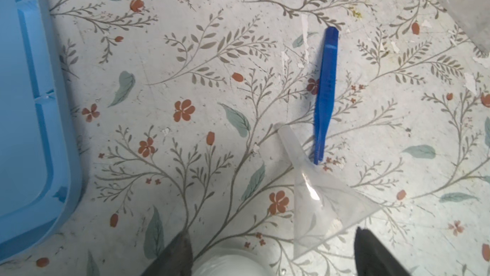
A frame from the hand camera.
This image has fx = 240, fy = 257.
> Suppose a robot must pull the blue lid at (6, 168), not push it, so it ends up further off-centre in the image. Which side of the blue lid should the gripper hold, left or right?
left
> Which sideways direction, left or right, would bring the gripper nearer to the blue lid as the camera sees it?
left
